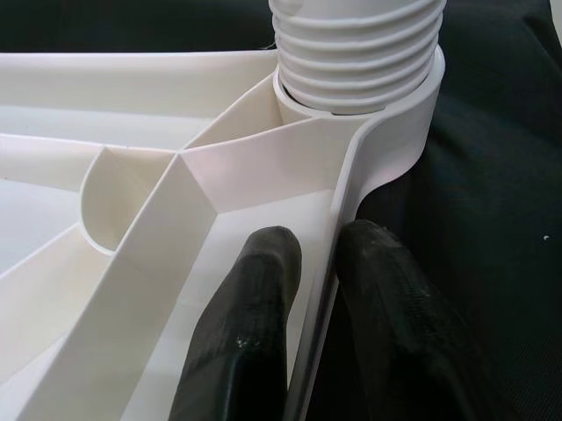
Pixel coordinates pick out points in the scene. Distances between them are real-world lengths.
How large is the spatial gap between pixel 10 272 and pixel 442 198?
6.65 inches

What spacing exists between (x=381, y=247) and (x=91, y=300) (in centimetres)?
9.0

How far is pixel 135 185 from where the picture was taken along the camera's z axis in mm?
163

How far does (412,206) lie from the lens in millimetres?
148

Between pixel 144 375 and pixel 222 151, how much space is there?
0.089 meters

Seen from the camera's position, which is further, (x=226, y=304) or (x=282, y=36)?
(x=282, y=36)

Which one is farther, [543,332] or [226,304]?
[543,332]

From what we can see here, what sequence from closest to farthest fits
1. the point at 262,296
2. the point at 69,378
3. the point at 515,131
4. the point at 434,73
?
the point at 262,296 → the point at 69,378 → the point at 434,73 → the point at 515,131

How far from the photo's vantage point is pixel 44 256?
0.133 meters

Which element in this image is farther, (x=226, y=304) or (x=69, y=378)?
(x=69, y=378)

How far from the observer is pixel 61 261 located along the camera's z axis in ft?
0.448

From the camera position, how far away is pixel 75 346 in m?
0.107

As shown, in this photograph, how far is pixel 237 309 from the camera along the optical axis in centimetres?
6.3

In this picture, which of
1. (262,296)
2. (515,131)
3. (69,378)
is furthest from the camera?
(515,131)

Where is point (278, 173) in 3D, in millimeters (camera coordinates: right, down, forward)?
(-4, -15, 153)

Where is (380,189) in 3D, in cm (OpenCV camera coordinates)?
(4.1, -0.8, 15.9)

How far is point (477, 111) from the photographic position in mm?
175

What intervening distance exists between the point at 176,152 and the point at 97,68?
0.113 m

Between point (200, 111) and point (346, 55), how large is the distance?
117mm

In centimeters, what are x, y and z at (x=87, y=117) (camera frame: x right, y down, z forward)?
(-13.2, -6.0, 23.7)

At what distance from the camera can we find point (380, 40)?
0.106 meters

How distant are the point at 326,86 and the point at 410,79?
0.094 feet

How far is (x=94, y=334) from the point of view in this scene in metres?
0.113
